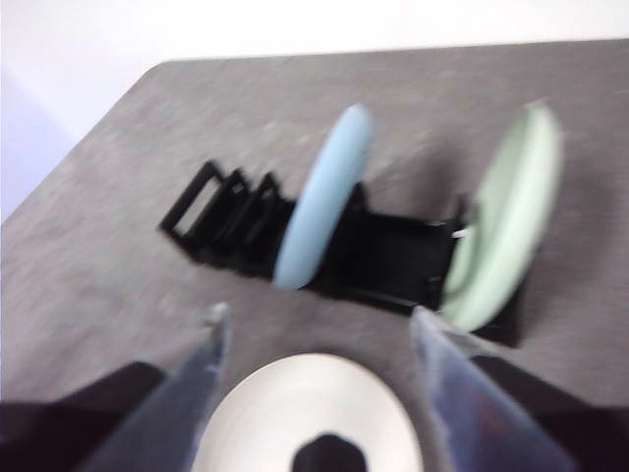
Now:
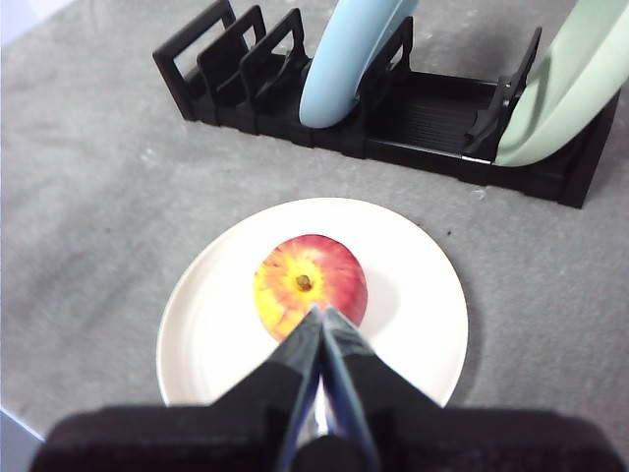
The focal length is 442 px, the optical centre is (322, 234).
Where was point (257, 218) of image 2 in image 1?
[253, 376]
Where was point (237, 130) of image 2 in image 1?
[235, 272]
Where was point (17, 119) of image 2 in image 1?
[54, 269]
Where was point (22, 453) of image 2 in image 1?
out of view
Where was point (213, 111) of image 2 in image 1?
[213, 260]
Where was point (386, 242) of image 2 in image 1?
[357, 392]
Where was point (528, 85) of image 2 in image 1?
[467, 225]
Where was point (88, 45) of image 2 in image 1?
[106, 185]
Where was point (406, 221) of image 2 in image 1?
[370, 376]
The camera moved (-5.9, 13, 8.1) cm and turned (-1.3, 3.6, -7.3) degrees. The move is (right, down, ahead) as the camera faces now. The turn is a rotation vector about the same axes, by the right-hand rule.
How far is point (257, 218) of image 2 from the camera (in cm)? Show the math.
Same point in image 1: (253, 376)
Lens distortion: small
With the camera's turn undone = (253, 376) rotated by (1.3, -3.6, 7.3) degrees = (208, 355)
Shift in y = 355 - 218 = 137 px
Pixels from centre = 355 - 234 = 121 px
Depth = (focal length * move down - pixels from centre * move ahead) / shift = (442 * 13 - 121 * 8.1) / 137 = (5746 - 980.1) / 137 = 4765.9 / 137 = 34.8 cm
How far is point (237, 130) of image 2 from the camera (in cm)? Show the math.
Same point in image 1: (235, 272)
Lens distortion: small
With the camera's turn undone = (235, 272) rotated by (1.3, -3.6, 7.3) degrees = (202, 249)
Shift in y = 249 - 130 = 119 px
Pixels from centre = 249 - 234 = 15 px
Depth = (focal length * move down - pixels from centre * move ahead) / shift = (442 * 13 - 15 * 8.1) / 119 = (5746 - 121.5) / 119 = 5624.5 / 119 = 47.3 cm
